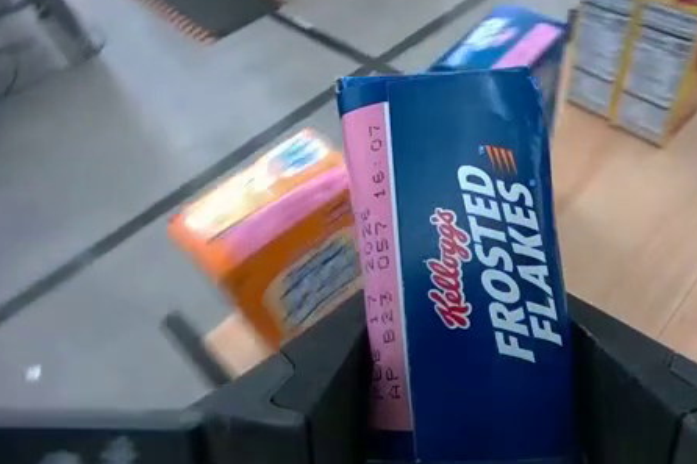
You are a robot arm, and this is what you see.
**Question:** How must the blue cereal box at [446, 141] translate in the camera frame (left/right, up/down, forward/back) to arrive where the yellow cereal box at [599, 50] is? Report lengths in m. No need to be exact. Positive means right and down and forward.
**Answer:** (0.12, -0.11, 0.27)

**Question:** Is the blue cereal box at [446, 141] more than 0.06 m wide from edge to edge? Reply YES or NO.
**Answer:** NO

